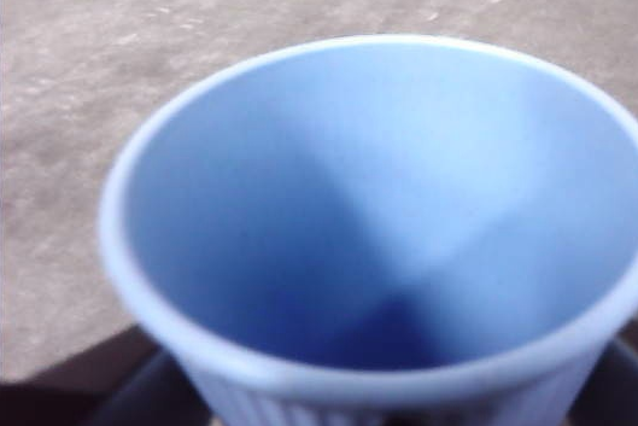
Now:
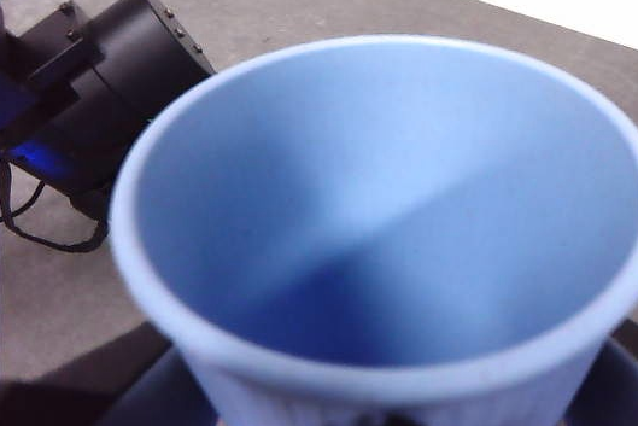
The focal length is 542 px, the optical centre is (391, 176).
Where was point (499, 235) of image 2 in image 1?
out of view
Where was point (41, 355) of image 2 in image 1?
out of view
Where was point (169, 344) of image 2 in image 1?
on the gripper
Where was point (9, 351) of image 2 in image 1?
out of view
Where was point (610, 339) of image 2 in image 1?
on the gripper
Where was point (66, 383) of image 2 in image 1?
on the gripper
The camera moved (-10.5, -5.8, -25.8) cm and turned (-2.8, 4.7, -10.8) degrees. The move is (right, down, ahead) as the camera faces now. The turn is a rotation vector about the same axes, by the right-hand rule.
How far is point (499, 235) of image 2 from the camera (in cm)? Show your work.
Match in image 1: out of view, so can't triangulate
Depth ≈ 11.6 cm
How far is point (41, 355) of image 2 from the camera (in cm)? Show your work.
Match in image 1: out of view, so can't triangulate
Depth ≈ 38.0 cm
